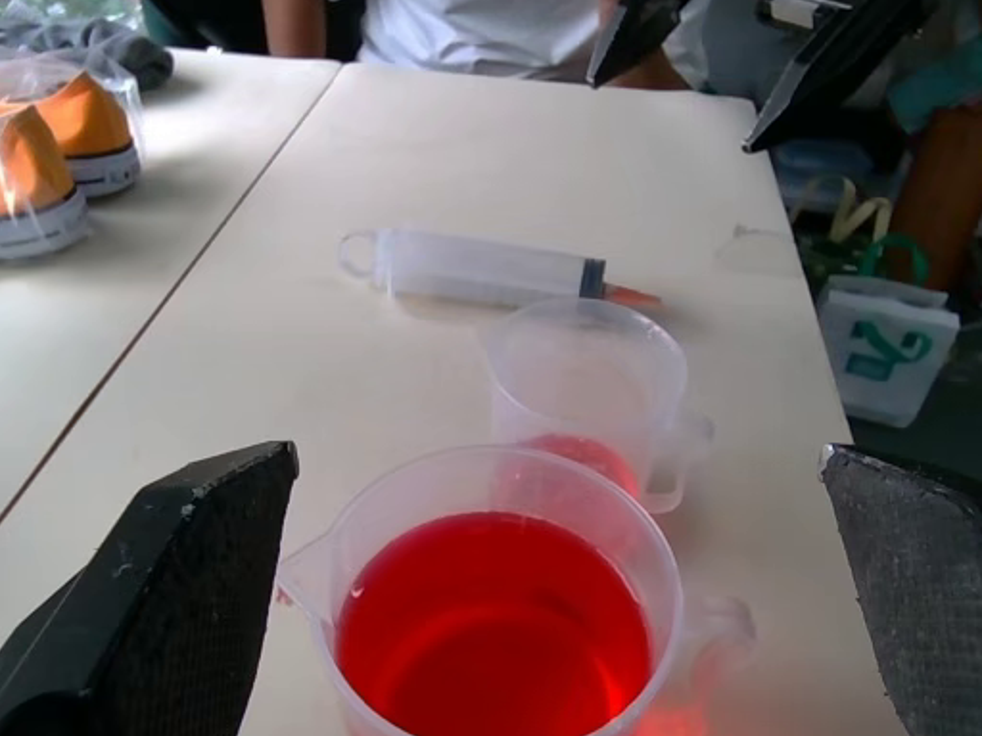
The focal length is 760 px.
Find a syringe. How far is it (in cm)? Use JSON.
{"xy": [482, 271], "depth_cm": 43.5}
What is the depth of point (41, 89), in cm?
45.5
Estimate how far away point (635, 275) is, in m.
0.47
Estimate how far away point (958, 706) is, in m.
0.07
